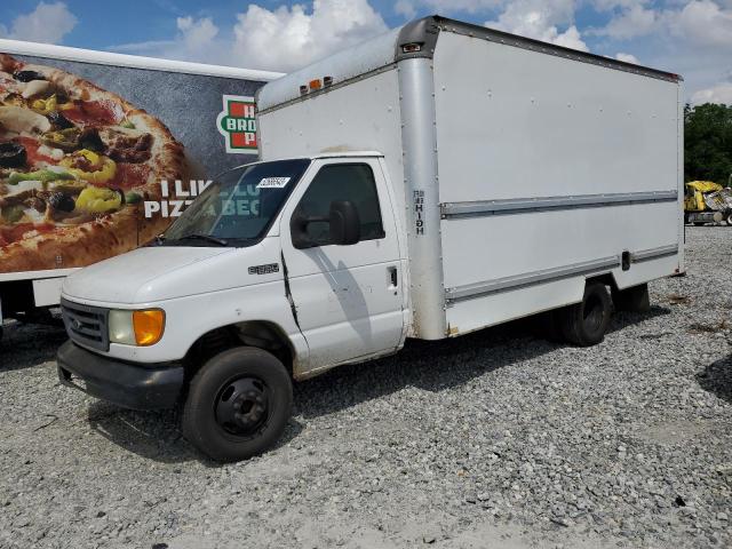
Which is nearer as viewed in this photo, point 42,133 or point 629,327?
point 42,133

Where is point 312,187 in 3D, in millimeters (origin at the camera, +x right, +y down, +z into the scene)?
(-399, -656, 4844)

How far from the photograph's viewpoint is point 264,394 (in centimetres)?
450

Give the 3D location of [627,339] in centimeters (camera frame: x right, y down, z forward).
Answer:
(303, 75, 750)

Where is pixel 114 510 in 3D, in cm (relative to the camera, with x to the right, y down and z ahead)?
(-151, 142, 389)

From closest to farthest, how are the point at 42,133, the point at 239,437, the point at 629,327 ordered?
the point at 239,437, the point at 42,133, the point at 629,327

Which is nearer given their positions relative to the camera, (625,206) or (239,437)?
(239,437)

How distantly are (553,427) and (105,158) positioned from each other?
5.50 m

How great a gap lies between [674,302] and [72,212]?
27.0 ft

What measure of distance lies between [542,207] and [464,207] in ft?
3.82

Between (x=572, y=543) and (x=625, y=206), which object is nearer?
(x=572, y=543)

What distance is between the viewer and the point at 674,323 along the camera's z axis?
8172mm

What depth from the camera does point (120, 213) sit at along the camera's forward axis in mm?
7332

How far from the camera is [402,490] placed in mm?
3982

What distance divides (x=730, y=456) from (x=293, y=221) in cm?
333

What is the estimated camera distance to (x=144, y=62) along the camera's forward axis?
7473 mm

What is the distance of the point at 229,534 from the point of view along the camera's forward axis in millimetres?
3580

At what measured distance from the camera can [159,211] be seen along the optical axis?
7625mm

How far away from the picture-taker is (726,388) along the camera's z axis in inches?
218

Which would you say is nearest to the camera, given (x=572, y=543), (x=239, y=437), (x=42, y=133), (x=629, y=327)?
(x=572, y=543)

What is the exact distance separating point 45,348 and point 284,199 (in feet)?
16.9

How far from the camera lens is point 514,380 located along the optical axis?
6023mm

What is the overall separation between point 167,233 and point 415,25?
2582 mm
